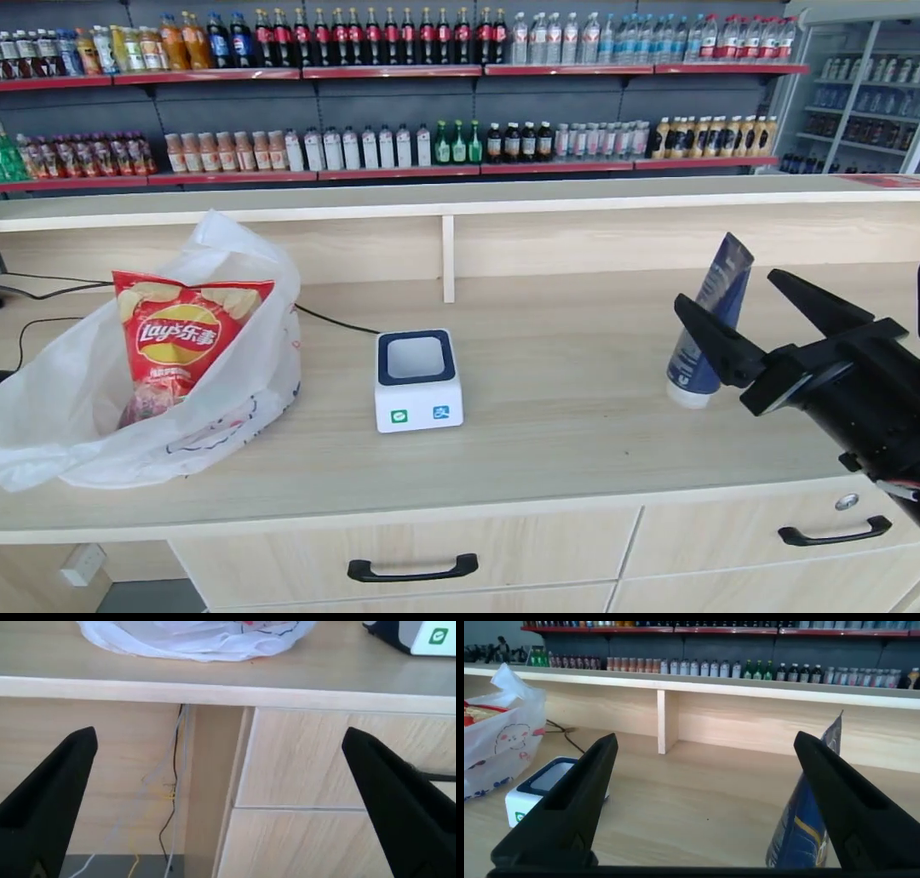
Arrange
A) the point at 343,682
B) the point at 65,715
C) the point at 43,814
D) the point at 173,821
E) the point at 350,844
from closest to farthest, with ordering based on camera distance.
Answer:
the point at 43,814 → the point at 343,682 → the point at 350,844 → the point at 65,715 → the point at 173,821

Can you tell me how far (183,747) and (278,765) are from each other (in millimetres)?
431

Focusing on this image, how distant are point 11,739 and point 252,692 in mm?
702

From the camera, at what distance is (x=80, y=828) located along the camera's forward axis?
931 mm

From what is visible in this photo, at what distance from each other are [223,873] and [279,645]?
36.0cm

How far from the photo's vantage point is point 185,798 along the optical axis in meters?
0.856

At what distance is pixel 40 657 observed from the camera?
251 mm

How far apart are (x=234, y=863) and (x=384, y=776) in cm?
40.6

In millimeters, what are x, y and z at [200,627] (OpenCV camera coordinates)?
(-23, -97, 251)

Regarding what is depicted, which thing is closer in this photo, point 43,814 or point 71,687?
point 43,814

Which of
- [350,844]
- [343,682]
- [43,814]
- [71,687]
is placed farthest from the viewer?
[350,844]

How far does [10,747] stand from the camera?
0.724 meters

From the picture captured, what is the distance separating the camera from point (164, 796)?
0.868 metres

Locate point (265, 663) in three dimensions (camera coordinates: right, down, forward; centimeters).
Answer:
(3.2, -7.6, 28.4)

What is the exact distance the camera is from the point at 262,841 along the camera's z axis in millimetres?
452

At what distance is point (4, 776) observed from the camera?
78.3cm

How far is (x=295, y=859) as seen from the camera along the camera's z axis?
1.584 ft

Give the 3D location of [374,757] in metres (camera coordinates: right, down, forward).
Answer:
(0.049, 0.003, 0.114)

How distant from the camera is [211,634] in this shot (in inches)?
9.63

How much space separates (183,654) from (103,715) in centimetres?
50.6

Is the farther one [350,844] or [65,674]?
[350,844]

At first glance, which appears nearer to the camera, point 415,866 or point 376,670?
point 415,866

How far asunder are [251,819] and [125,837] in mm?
677
